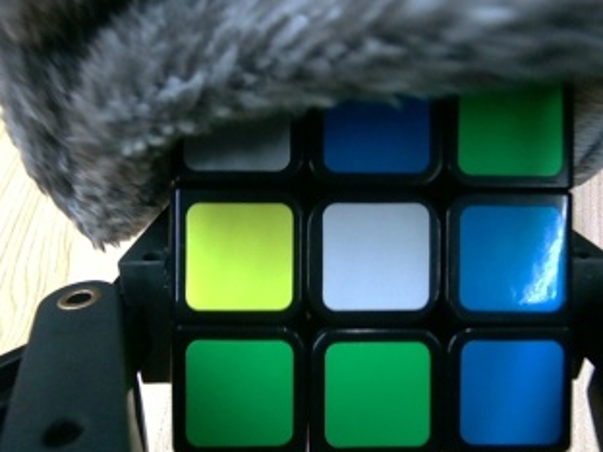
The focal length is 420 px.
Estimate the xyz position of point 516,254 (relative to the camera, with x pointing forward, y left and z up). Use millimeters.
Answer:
(66, -35, -5)

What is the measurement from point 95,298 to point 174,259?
15 millimetres

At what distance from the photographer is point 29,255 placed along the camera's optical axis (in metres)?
0.195

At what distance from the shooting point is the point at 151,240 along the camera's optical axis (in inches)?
3.22

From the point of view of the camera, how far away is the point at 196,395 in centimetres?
7.0

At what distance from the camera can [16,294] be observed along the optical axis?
0.187m

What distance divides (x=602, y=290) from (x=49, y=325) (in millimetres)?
93

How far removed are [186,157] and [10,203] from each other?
189 mm

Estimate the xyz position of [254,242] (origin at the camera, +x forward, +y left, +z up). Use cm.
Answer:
(7.0, 0.8, -0.3)

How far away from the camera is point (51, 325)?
0.066m

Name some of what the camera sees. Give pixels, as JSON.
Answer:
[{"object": "fuzzy grey knitted cloth", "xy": [296, 82]}]

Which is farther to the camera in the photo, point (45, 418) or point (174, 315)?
point (174, 315)

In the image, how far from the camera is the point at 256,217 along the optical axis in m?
0.070

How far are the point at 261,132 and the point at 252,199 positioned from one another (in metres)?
0.011

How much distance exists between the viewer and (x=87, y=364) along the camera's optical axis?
58 mm

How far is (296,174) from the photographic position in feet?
0.227
